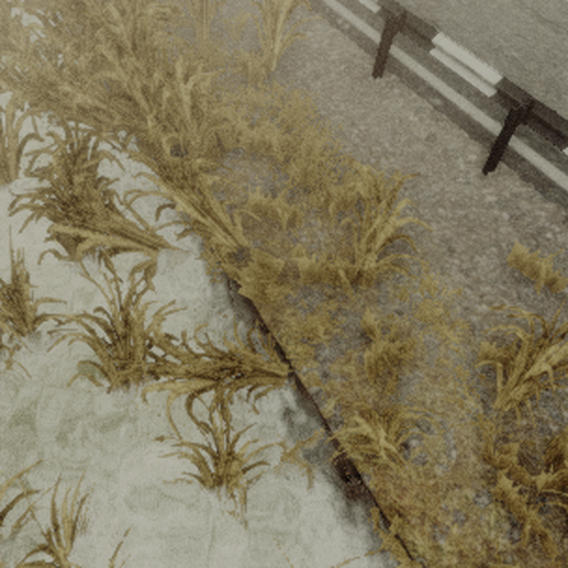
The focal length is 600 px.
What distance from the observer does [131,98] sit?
573 centimetres

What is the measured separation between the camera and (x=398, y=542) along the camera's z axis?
4.64 metres

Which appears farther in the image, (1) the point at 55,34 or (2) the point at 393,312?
(1) the point at 55,34

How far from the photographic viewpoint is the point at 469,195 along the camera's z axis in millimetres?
6523

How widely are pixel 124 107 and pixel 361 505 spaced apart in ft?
14.6

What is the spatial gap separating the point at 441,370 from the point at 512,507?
1.03 m

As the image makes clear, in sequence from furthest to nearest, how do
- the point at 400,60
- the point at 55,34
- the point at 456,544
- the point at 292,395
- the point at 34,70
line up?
the point at 400,60 → the point at 55,34 → the point at 34,70 → the point at 292,395 → the point at 456,544

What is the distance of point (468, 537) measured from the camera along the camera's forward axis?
15.1 ft

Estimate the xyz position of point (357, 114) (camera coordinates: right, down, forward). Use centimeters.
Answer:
(89, -208, 715)

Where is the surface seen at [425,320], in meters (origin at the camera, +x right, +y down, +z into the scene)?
(1.17, 0.25, 5.44)

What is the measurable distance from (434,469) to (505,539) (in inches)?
22.0

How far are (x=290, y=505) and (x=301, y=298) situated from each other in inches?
63.5

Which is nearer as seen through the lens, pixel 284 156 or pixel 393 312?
pixel 393 312

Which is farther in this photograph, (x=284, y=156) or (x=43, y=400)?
(x=284, y=156)

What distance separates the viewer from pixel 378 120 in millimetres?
7123

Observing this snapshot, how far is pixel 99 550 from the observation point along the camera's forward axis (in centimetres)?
486

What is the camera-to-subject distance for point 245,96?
7125 millimetres

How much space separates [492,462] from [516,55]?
5.56 meters

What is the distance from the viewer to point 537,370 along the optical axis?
14.7ft

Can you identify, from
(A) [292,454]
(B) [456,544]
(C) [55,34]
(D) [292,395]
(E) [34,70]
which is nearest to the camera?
(B) [456,544]

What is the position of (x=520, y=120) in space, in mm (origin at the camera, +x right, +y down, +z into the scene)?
(2386, -1709, 6190)

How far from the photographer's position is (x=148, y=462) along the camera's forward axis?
17.3 ft

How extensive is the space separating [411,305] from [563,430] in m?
1.39
